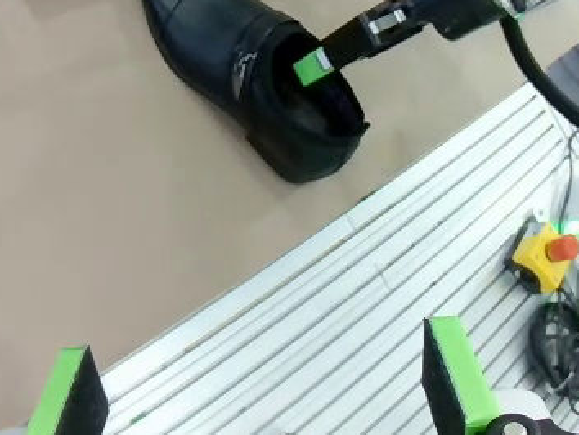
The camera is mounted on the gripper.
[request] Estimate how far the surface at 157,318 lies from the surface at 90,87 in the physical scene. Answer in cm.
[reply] 20.7 cm.
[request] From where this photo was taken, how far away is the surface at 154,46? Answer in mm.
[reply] 524 mm.
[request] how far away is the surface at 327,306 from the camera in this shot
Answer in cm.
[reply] 71.1 cm.
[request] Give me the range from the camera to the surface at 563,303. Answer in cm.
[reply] 87.0 cm.
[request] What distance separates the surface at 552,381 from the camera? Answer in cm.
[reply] 81.7 cm.
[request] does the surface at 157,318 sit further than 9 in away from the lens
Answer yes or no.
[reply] Yes.
